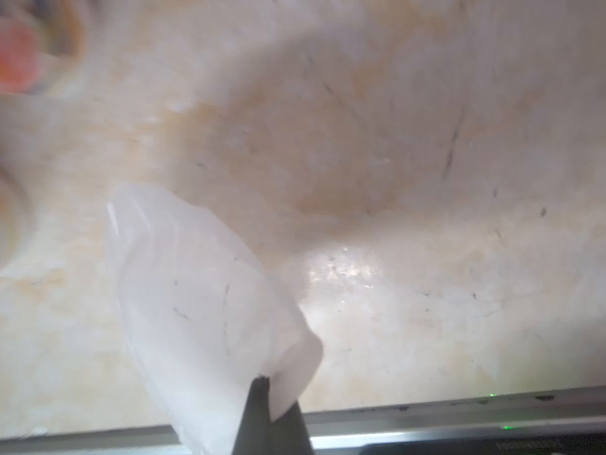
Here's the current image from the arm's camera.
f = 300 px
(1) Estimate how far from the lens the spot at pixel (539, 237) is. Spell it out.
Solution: seventeen centimetres
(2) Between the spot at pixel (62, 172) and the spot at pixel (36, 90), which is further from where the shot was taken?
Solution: the spot at pixel (62, 172)
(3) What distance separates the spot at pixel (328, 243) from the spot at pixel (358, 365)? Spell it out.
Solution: eight centimetres
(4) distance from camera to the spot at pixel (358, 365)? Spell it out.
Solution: nineteen centimetres
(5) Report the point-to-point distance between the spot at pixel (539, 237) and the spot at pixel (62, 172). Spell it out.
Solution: twenty-seven centimetres
